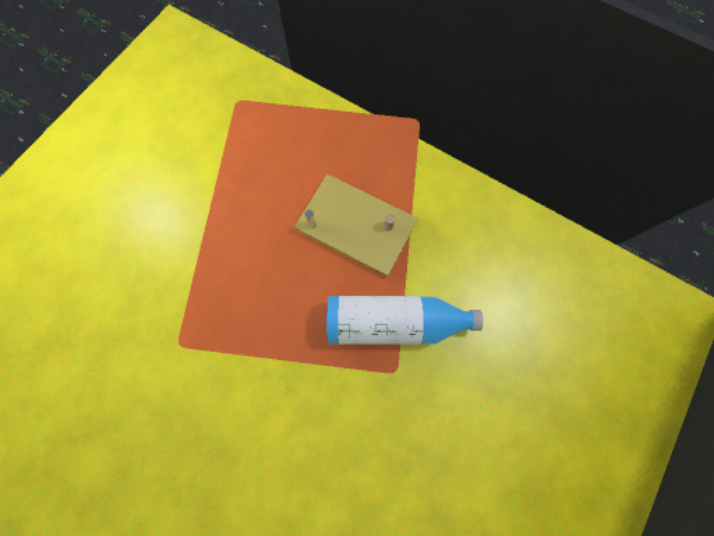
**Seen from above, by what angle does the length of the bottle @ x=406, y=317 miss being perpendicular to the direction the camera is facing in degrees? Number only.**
0

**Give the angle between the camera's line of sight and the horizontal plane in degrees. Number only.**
75

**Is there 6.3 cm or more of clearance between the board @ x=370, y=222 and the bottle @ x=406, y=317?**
No.

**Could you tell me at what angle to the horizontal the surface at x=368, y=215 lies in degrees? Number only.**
0

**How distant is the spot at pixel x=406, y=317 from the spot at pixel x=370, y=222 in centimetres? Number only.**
17.2

